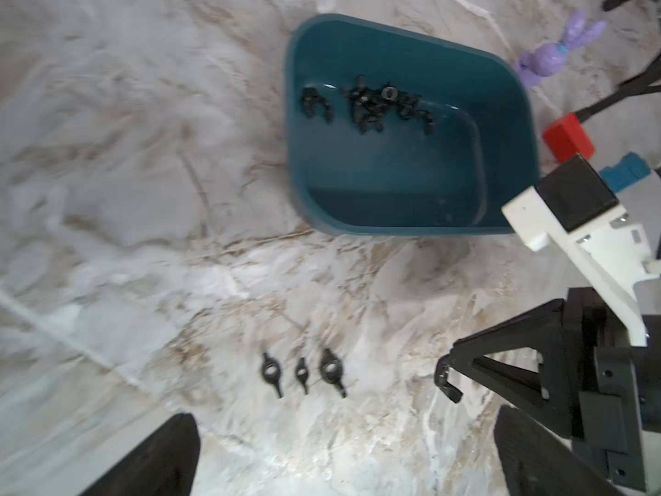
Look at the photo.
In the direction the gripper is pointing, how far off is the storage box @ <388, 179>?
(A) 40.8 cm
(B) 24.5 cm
B

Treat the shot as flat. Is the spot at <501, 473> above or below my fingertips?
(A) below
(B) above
A

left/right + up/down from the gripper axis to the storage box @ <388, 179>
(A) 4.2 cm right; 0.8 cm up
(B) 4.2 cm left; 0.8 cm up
A

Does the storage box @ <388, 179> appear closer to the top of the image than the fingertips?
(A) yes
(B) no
A

